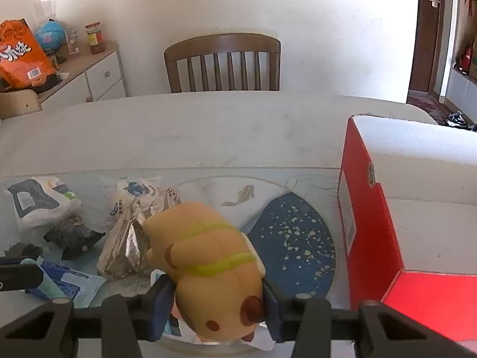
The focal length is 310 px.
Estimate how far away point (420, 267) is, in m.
0.276
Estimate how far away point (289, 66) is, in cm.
119.3
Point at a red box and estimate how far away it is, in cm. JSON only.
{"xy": [450, 222], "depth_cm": 31.6}
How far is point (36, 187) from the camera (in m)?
0.386
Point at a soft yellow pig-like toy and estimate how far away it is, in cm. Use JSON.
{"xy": [216, 269], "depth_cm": 12.4}
